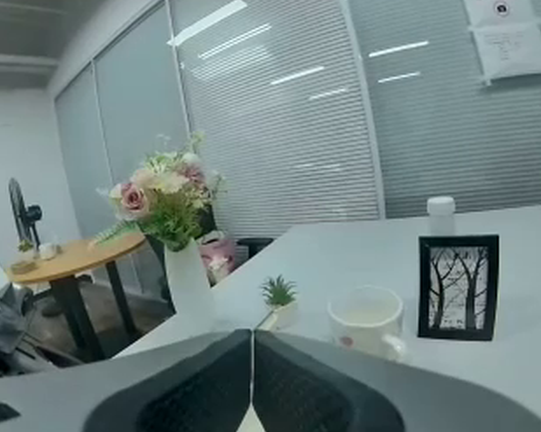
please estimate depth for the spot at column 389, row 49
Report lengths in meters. approx. 1.01 metres
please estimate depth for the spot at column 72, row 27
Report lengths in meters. approx. 2.02 metres
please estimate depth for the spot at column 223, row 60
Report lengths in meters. approx. 1.38 metres
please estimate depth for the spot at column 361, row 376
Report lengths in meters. approx. 0.07 metres
